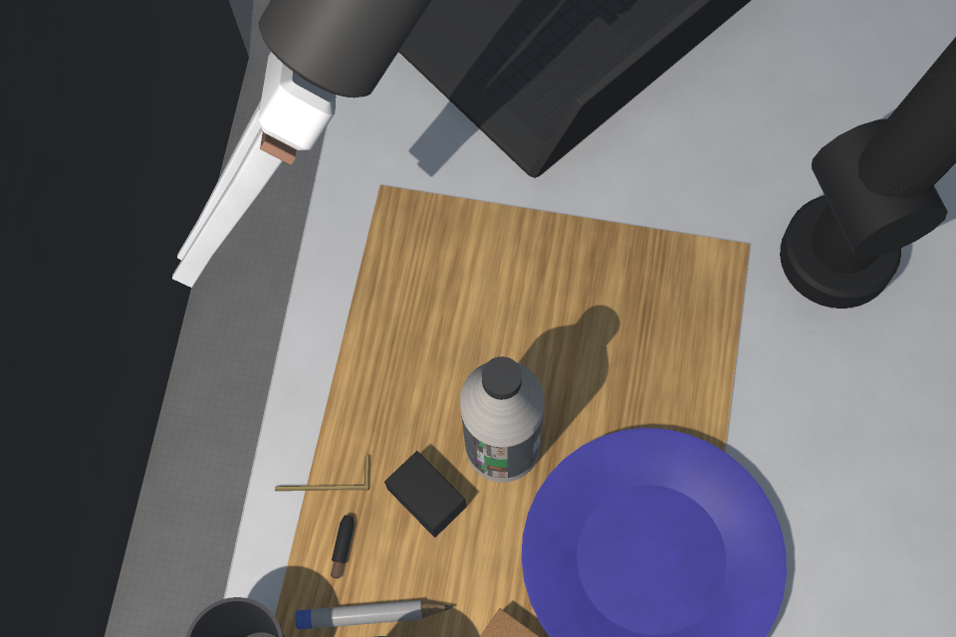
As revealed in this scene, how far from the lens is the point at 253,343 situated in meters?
1.91

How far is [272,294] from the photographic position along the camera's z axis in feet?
6.36

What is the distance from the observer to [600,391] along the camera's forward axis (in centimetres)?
110.3

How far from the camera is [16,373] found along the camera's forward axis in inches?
53.49

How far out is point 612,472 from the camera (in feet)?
3.49

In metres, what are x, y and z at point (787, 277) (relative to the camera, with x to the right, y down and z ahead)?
(0.290, -0.039, 1.136)

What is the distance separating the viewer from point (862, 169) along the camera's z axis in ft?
3.21

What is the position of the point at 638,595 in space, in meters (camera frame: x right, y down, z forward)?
(0.137, 0.237, 1.031)

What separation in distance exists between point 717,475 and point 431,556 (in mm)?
260

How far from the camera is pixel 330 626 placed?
1.02m

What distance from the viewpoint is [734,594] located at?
1.03 m

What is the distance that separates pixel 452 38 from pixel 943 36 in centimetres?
50.1

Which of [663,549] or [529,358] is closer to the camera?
[663,549]

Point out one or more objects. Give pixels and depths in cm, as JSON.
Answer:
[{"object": "bottle", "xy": [502, 419], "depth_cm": 92.9}, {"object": "hex key", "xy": [336, 487], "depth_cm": 107.2}]

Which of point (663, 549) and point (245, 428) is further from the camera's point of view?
point (245, 428)

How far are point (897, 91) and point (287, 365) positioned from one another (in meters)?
0.66

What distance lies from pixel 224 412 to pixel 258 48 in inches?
26.03

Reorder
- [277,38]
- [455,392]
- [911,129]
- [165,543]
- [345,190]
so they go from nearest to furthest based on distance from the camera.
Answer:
[277,38] → [911,129] → [455,392] → [345,190] → [165,543]
